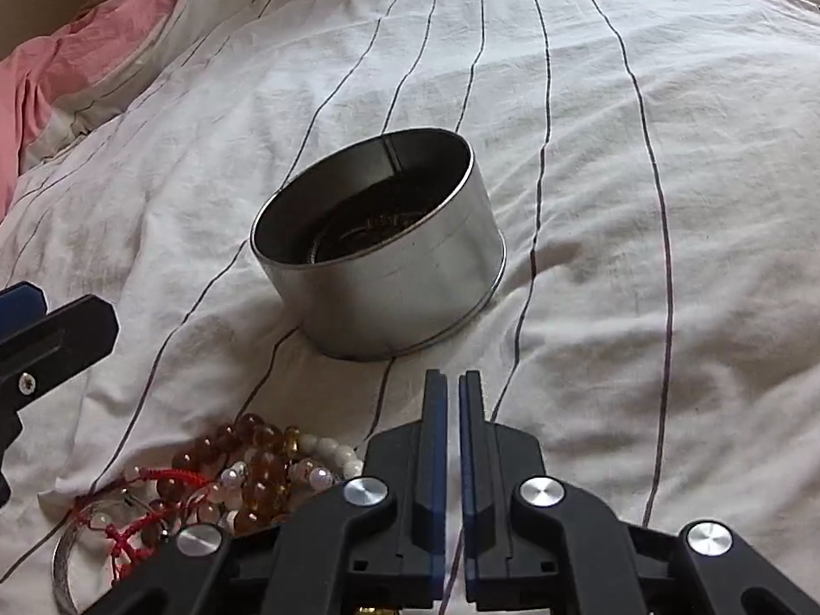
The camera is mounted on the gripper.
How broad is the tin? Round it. approx. 3 in
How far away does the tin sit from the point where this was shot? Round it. approx. 7 in
